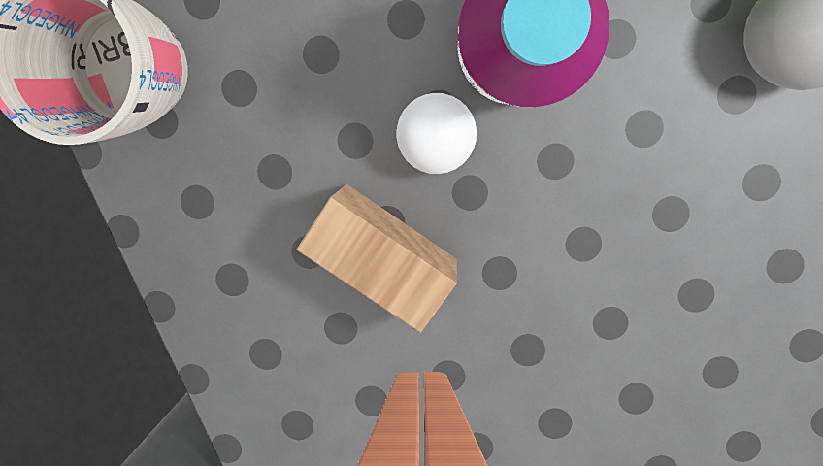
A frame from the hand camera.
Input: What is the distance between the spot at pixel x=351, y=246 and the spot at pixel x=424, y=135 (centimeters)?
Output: 6.7cm.
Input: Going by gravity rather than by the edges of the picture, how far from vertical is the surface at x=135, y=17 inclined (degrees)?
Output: 1 deg.
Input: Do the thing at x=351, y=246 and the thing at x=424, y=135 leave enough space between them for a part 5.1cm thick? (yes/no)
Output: No.
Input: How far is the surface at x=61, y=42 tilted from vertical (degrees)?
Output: 10 deg.
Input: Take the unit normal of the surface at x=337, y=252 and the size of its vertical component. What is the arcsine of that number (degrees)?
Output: 90 deg.
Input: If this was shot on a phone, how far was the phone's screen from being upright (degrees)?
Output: 77 deg.
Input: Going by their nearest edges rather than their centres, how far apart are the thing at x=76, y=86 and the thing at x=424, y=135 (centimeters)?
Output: 11.8cm.
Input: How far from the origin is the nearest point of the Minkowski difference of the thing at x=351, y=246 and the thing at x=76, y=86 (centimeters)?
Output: 9.8cm.
